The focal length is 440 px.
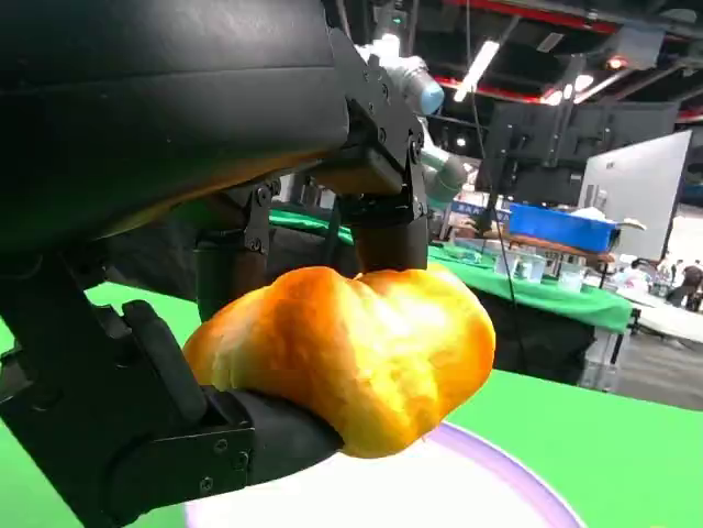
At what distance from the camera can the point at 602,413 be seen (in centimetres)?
45.9

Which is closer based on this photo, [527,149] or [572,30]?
[527,149]

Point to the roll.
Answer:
[352,356]

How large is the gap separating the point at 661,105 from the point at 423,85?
44.98 inches

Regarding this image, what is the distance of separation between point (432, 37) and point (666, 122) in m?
4.69

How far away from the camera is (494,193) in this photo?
2486 millimetres

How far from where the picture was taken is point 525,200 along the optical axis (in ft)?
8.05

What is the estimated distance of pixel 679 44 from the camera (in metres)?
4.24

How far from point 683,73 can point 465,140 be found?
245.2 centimetres

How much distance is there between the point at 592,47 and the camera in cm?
491.8

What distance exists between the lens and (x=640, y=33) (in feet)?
13.55

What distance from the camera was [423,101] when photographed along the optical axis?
1.79 metres

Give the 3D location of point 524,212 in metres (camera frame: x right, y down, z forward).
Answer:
(0.408, -0.129, 1.056)

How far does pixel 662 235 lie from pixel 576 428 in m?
0.98

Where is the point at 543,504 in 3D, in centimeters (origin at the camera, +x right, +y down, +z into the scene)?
(10.5, 13.6, 24.3)

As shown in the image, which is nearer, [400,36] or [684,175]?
[684,175]

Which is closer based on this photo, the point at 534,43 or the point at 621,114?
the point at 621,114

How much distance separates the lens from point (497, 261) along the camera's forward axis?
39.05 inches
